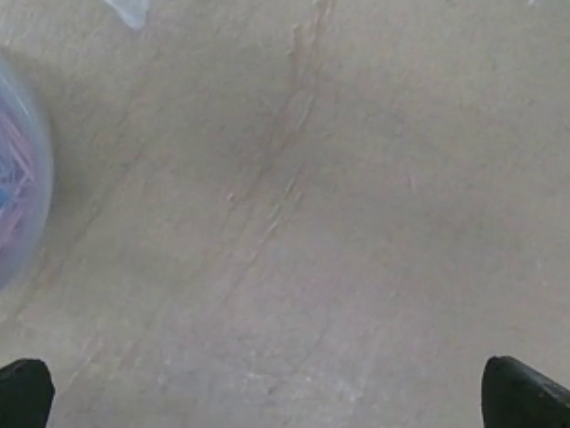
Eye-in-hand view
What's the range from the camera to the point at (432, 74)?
21.3 cm

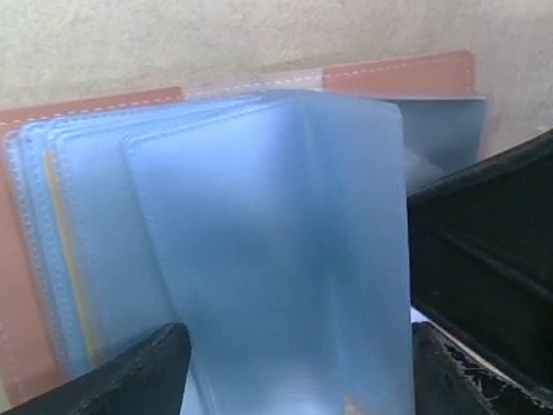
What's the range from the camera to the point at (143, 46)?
15.2 cm

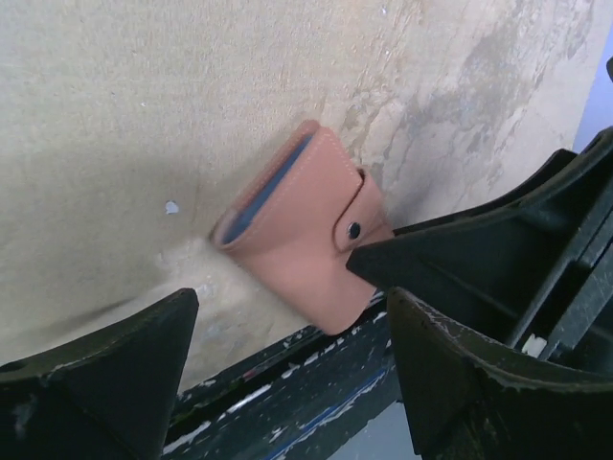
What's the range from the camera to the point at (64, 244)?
12.8 cm

